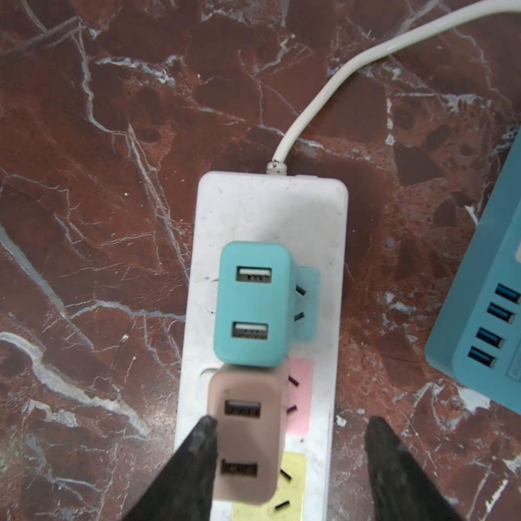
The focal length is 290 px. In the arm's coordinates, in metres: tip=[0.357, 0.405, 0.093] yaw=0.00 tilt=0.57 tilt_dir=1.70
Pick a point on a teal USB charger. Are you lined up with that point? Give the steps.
Teal USB charger: at (251, 306)
Where the gripper would land: (285, 423)
Offset right in the picture ≈ -0.011 m
Offset up in the picture ≈ 0.036 m
Picture right, in the arm's axes = (cos(yaw), sin(yaw)) = (cos(0.00), sin(0.00)) = (1.000, 0.000)
Picture up, in the arm's axes = (-sin(yaw), cos(yaw)) = (0.000, 1.000)
Move = offset right * picture right + offset up * picture up = -0.011 * (1.000, 0.000) + 0.036 * (0.000, 1.000) = (-0.011, 0.036) m
Goal = tip + move = (0.357, 0.405) + (-0.011, 0.036) = (0.346, 0.441) m
Distance to move = sqrt((-0.011)^2 + 0.036^2) = 0.038 m
Lined up (within 0.02 m)? 0.038 >= 0.02, so no
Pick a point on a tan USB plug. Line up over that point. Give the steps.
Tan USB plug: at (245, 446)
Where the gripper would land: (285, 423)
Offset right in the picture ≈ -0.013 m
Offset up in the picture ≈ -0.007 m
Picture right, in the arm's axes = (cos(yaw), sin(yaw)) = (cos(0.00), sin(0.00)) = (1.000, 0.000)
Picture up, in the arm's axes = (-sin(yaw), cos(yaw)) = (0.000, 1.000)
Move = offset right * picture right + offset up * picture up = -0.013 * (1.000, 0.000) + (-0.007) * (0.000, 1.000) = (-0.013, -0.007) m
Goal = tip + move = (0.357, 0.405) + (-0.013, -0.007) = (0.344, 0.398) m
Distance to move = sqrt((-0.013)^2 + (-0.007)^2) = 0.015 m
Already lined up (within 0.02 m)? 0.015 < 0.02, so yes
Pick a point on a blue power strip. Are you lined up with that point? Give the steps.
Blue power strip: at (514, 316)
Where the gripper would land: (285, 423)
Offset right in the picture ≈ 0.107 m
Offset up in the picture ≈ 0.030 m
Picture right, in the arm's axes = (cos(yaw), sin(yaw)) = (cos(0.00), sin(0.00)) = (1.000, 0.000)
Picture up, in the arm's axes = (-sin(yaw), cos(yaw)) = (0.000, 1.000)
Move = offset right * picture right + offset up * picture up = 0.107 * (1.000, 0.000) + 0.030 * (0.000, 1.000) = (0.107, 0.030) m
Goal = tip + move = (0.357, 0.405) + (0.107, 0.030) = (0.464, 0.435) m
Distance to move = sqrt(0.107^2 + 0.030^2) = 0.111 m
Lined up (within 0.02 m)? 0.111 >= 0.02, so no
